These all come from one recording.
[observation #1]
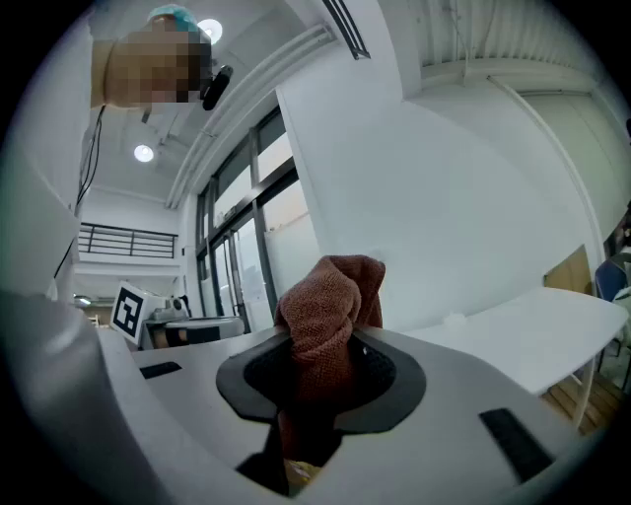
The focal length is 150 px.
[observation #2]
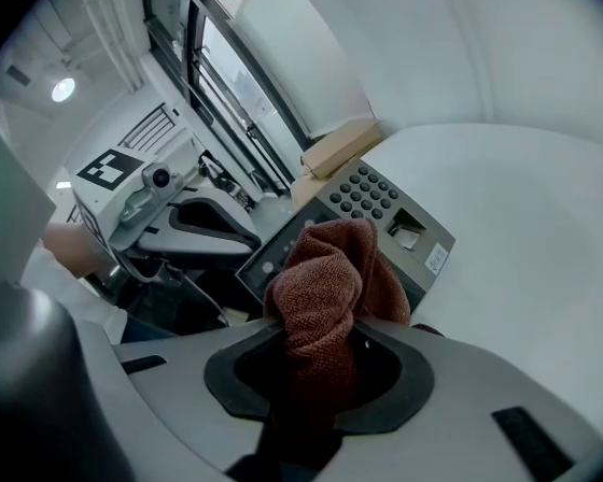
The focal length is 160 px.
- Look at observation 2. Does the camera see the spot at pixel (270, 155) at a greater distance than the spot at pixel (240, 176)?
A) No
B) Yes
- A)
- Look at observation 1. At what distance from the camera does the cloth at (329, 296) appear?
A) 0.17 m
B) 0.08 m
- B)
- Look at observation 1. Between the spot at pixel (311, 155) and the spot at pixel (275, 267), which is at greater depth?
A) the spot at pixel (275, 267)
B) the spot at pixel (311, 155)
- A)
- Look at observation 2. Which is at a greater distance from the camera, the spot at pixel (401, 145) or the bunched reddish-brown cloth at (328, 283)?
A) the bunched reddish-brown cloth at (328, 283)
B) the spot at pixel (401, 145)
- B)
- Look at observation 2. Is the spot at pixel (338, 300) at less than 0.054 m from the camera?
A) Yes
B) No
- B)
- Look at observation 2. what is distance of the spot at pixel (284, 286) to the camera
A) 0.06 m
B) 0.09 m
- B)
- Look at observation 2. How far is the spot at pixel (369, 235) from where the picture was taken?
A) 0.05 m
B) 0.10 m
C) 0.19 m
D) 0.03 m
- B)
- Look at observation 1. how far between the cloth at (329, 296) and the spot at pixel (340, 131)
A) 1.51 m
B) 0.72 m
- A)
